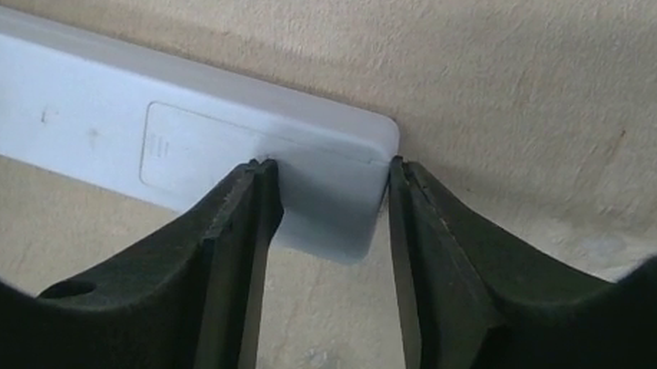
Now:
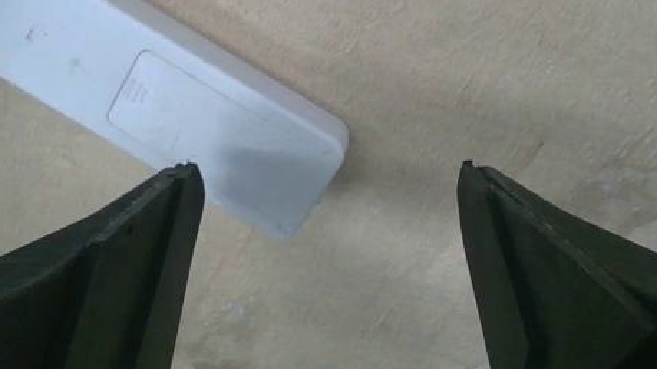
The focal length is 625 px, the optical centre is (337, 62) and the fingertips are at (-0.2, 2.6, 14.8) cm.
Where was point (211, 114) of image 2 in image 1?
[239, 149]
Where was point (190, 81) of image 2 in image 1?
[207, 121]
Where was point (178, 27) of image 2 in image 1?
[195, 69]
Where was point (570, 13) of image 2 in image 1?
out of view
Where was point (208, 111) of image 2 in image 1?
[235, 147]
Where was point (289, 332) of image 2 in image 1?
out of view
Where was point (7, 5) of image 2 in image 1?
[14, 93]
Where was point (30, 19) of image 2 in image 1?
[39, 101]
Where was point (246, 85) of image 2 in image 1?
[268, 113]
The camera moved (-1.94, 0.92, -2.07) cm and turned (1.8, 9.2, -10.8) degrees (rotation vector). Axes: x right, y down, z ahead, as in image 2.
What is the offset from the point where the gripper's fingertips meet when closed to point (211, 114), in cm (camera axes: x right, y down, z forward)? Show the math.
Same point in image 1: (239, 149)
Lens distortion: small
Without the rotation = (239, 149) rotated by (-1.8, -9.2, 10.8) degrees = (115, 142)
Disparity in x = 115 - 211 = -96 px
Pixels from centre = 115 - 337 = -222 px
Depth = (focal length × move right - pixels from centre × move ahead) / disparity = (625 × (-1.94) - (-222) × (-2.07)) / (-96) = (-1212.5 - 459.54) / (-96) = -1672.04 / (-96) = 17.4 cm
Right of the camera = (x - centre x) × depth / focal length = (211 - 337) × 17.4 / 625 = -3.5 cm
Down from the camera = (y - centre y) × depth / focal length = (114 - 62) × 17.4 / 625 = 1.4 cm
From the fingertips = (right, down, depth) - fingertips = (-3.5, 1.4, 17.4) - (-0.2, 2.6, 14.8) = (-3.3, -1.2, 2.6) cm
If I closed now, would that point be between the fingertips? no
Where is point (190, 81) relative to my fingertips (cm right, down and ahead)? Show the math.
Same point in image 1: (207, 121)
Lens distortion: small
Without the rotation = (207, 121) rotated by (-1.8, -9.2, 10.8) degrees = (86, 108)
Disparity in x = 86 - 190 = -104 px
Pixels from centre = 86 - 337 = -251 px
Depth = (focal length × move right - pixels from centre × move ahead) / disparity = (625 × (-1.94) - (-251) × (-2.07)) / (-104) = (-1212.5 - 519.57) / (-104) = -1732.07 / (-104) = 16.7 cm
Right of the camera = (x - centre x) × depth / focal length = (190 - 337) × 16.7 / 625 = -3.9 cm
Down from the camera = (y - centre y) × depth / focal length = (81 - 62) × 16.7 / 625 = 0.5 cm
From the fingertips = (right, down, depth) - fingertips = (-3.9, 0.5, 16.7) - (-0.2, 2.6, 14.8) = (-3.7, -2.1, 1.9) cm
If I closed now, would that point be between the fingertips? no
